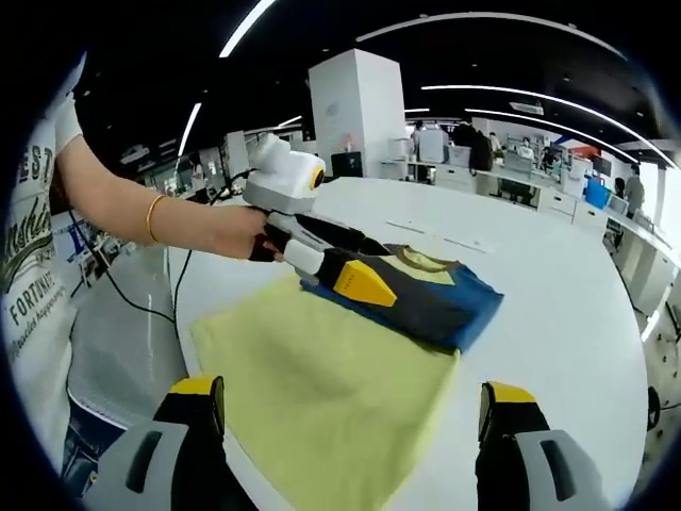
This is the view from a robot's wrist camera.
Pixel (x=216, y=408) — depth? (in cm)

7.3 cm

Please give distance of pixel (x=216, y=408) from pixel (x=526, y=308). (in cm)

40.0 cm

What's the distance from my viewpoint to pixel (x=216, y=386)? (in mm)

84 mm

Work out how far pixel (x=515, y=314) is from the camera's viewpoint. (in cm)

27.3 cm

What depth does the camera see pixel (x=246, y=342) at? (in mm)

286 mm

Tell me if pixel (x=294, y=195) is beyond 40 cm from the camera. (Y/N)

N

